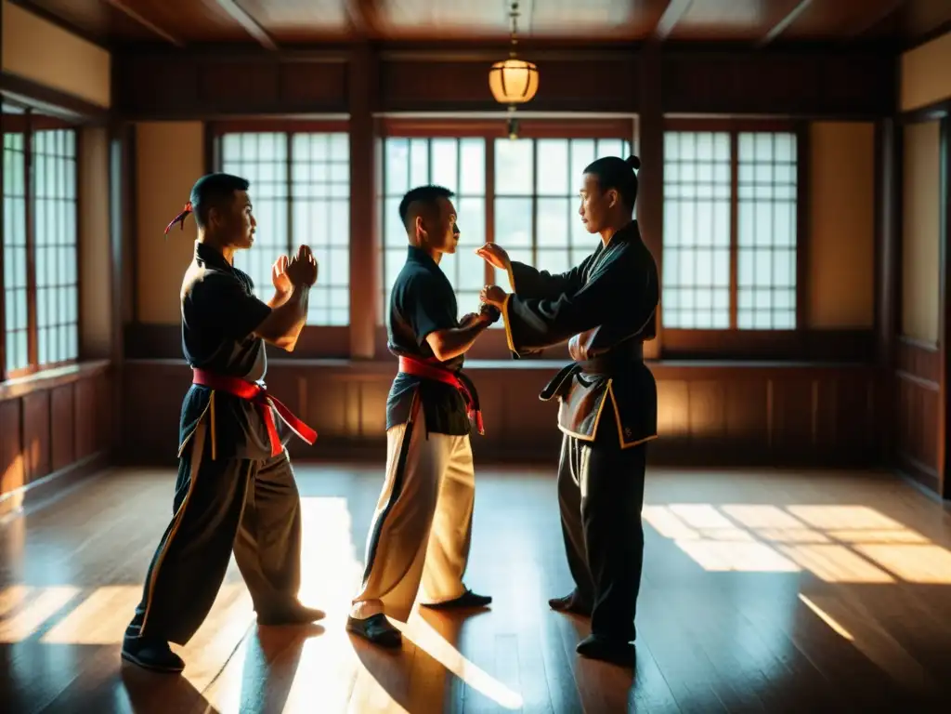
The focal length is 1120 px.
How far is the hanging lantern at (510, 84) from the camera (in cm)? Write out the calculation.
Opposite edges: (488, 81), (538, 81)
Actual span: about 26.2 cm
Span in the image = 538 - 488 = 50 px
Depth = focal length * actual span / span in the image = 1120 * 26.2 / 50 = 586.9 cm
